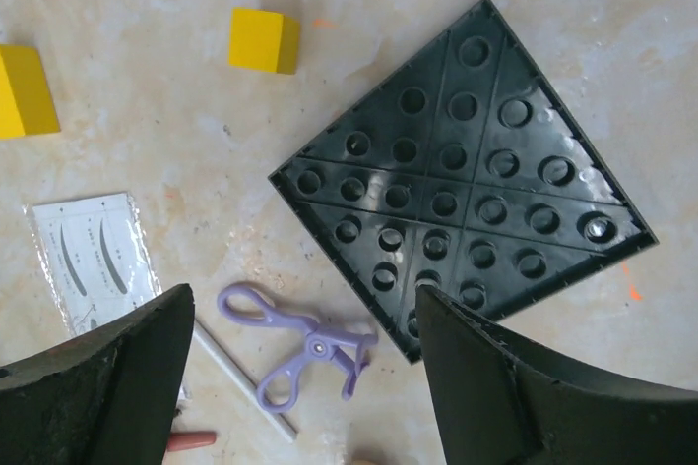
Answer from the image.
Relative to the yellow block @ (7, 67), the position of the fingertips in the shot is lower.
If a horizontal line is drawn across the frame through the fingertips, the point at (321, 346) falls below it.
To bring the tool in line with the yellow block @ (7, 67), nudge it left.
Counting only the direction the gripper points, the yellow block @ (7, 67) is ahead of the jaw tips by 141 mm.
